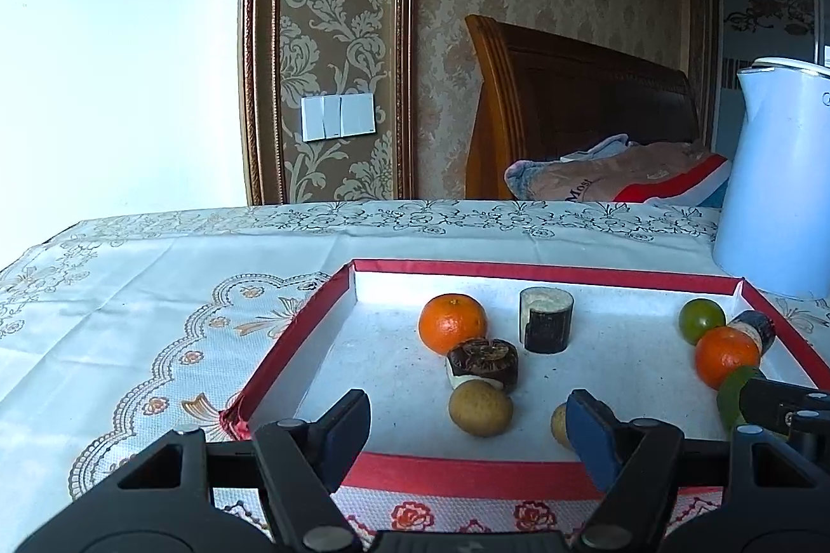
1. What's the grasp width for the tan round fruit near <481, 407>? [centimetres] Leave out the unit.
3.3
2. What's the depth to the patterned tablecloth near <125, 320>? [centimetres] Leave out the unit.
32.0
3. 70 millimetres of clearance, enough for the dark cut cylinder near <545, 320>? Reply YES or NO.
YES
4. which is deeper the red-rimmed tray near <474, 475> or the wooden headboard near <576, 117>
wooden headboard
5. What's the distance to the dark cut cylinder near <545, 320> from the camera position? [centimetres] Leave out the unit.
29.2
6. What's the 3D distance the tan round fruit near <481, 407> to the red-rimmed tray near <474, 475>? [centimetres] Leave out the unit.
4.6
